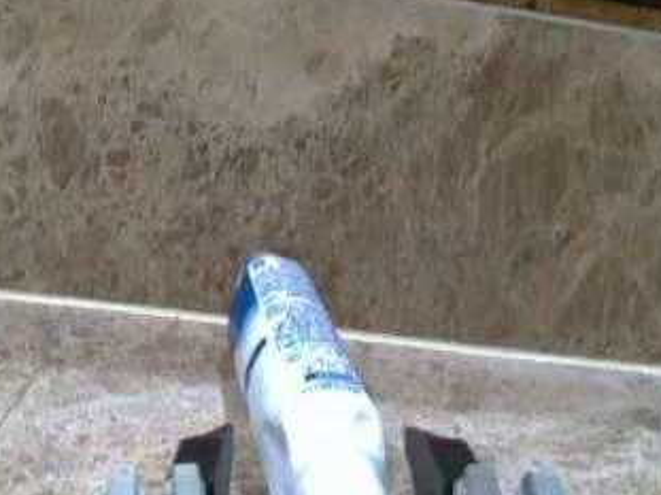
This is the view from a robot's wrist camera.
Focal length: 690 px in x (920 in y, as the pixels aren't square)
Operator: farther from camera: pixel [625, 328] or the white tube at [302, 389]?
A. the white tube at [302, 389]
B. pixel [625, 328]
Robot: B
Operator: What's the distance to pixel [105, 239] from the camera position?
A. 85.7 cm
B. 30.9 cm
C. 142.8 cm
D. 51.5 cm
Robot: B
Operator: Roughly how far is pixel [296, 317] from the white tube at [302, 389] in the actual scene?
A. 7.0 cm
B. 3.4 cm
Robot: B
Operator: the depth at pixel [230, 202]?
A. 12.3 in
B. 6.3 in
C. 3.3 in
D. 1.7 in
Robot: A
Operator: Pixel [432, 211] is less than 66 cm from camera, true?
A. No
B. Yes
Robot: B
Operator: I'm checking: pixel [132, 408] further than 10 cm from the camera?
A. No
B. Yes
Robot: B
